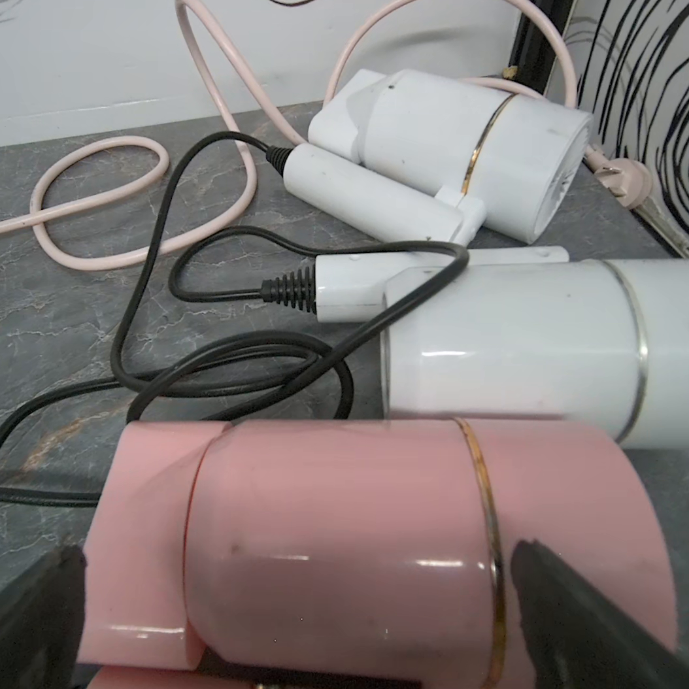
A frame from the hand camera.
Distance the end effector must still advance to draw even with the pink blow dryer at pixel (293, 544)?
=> ~15 millimetres
